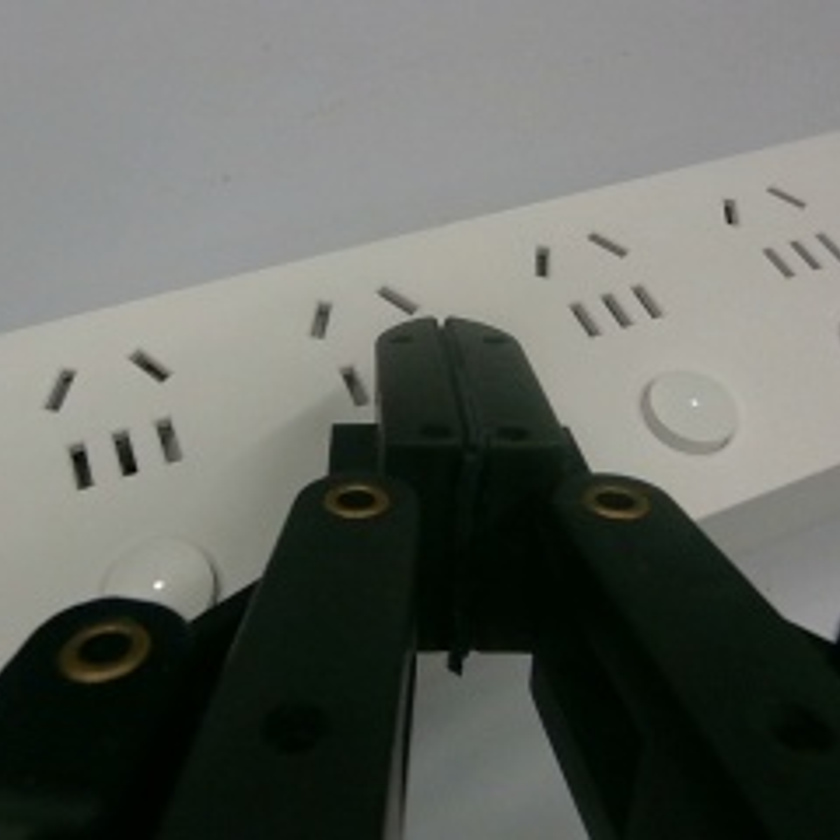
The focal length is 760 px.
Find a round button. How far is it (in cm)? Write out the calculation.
Pixel: (687, 400)
Edge pixels: (646, 397), (733, 426)
Apparent size = √((733 - 646)² + (426 - 397)²) = 92 px
Physical size ≈ 1.4 cm
Depth = focal length × physical size / apparent size = 760 × 1.4 / 92 = 11.6 cm
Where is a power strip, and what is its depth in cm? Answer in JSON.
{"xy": [796, 327], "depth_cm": 13.3}
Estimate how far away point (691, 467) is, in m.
0.12
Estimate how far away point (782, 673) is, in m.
0.06
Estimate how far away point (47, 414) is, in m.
0.11
